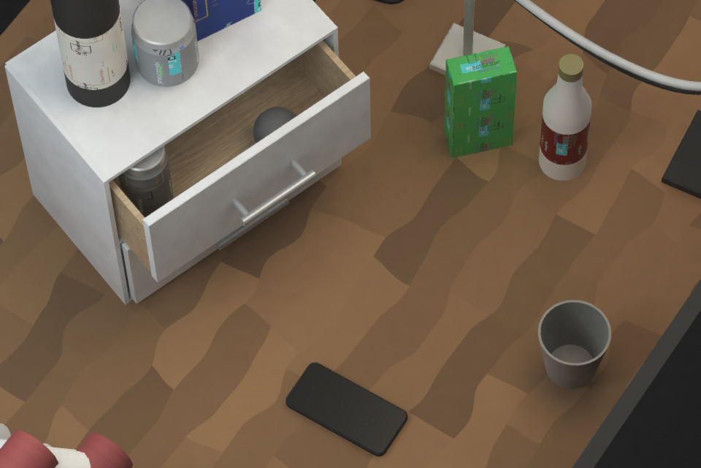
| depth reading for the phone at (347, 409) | 3.63 m |
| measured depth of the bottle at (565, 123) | 3.67 m |
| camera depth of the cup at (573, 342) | 3.67 m |
